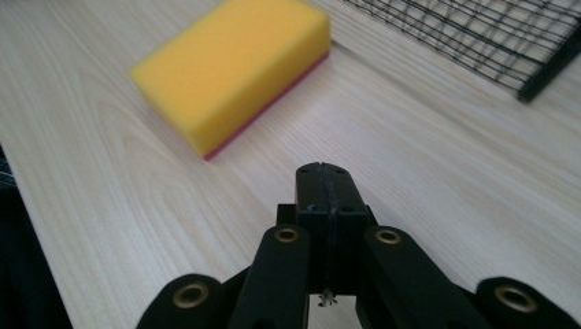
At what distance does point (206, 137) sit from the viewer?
160 mm

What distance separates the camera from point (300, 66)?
184mm

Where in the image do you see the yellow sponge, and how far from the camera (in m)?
[233, 73], 0.162 m

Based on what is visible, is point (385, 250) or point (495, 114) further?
point (495, 114)

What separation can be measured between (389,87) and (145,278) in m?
0.173

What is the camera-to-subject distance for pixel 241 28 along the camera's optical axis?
0.177m

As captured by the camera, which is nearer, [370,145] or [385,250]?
[385,250]

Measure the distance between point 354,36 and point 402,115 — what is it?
73mm

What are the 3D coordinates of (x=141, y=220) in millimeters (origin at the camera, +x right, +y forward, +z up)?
(-82, 164, -31)

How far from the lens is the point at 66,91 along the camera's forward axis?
22.1cm

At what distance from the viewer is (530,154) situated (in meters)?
0.150

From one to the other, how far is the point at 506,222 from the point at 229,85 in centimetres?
15.1

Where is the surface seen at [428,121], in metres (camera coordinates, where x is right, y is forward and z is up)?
(0.078, 0.167, 0.024)

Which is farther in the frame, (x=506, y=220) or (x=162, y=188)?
(x=162, y=188)

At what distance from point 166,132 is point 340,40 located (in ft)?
0.433

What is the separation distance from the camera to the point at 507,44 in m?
0.183

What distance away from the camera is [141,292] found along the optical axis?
0.146 m

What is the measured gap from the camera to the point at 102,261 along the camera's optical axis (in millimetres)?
156
